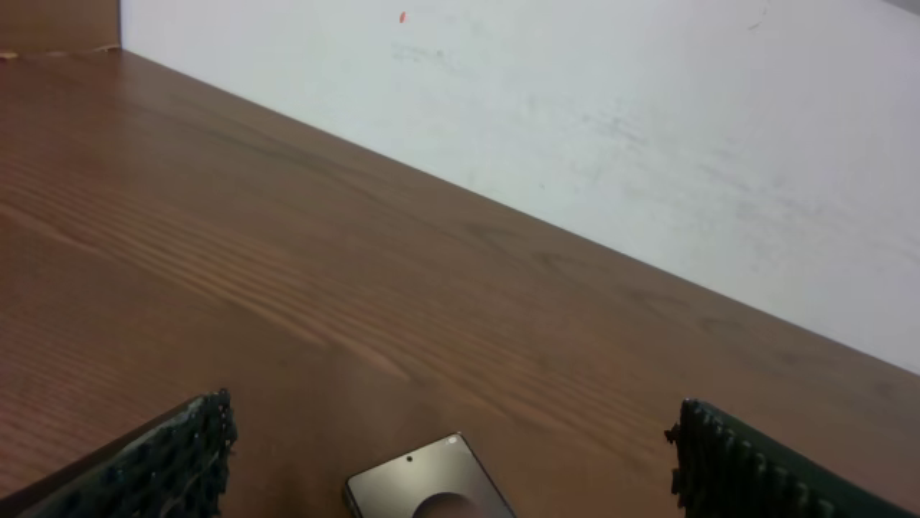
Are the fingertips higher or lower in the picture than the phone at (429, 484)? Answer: Higher
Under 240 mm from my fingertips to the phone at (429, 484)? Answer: Yes
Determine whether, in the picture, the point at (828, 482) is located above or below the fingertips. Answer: Below
